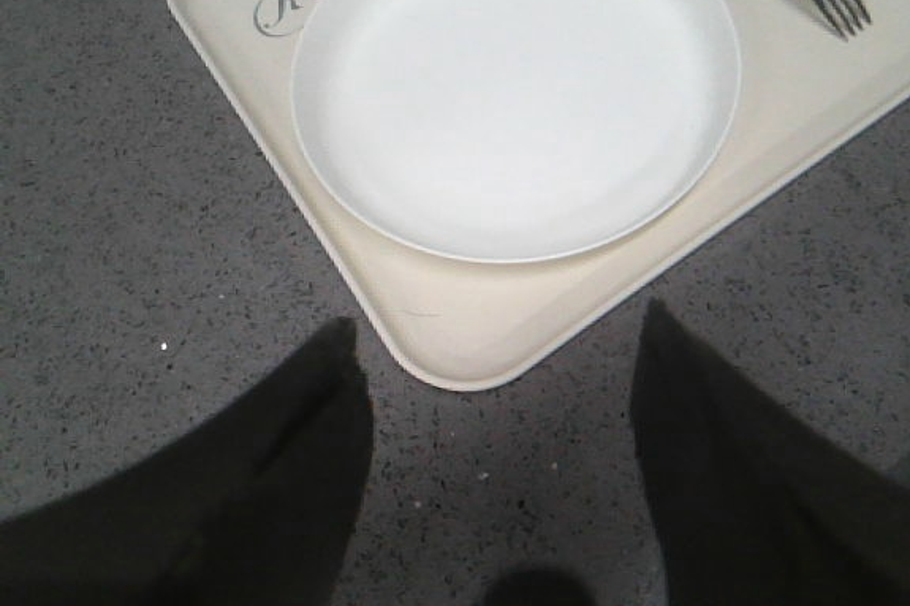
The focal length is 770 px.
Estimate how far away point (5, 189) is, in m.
0.336
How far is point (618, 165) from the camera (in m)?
0.312
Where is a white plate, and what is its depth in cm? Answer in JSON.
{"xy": [515, 76], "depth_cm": 33.9}
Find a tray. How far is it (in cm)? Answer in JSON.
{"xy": [466, 326], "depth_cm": 28.7}
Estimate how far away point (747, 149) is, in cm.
31.3
